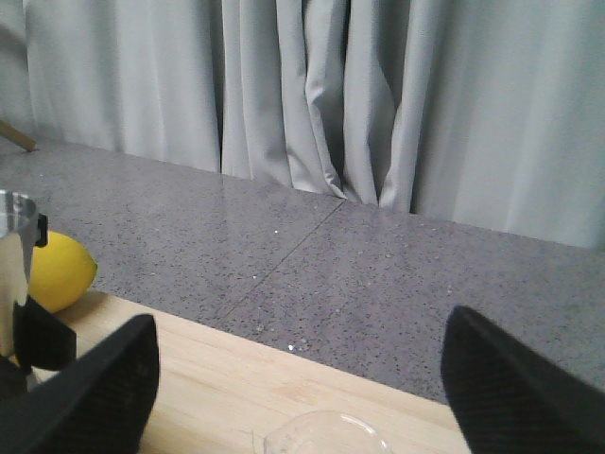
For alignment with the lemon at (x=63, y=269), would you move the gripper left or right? left
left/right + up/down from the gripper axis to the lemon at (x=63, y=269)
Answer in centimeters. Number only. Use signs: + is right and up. (-16.3, -7.4)
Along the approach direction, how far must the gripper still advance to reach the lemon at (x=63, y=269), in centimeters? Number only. 19.0
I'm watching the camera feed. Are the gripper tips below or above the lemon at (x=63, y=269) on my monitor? below
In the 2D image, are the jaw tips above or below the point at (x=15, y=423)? above
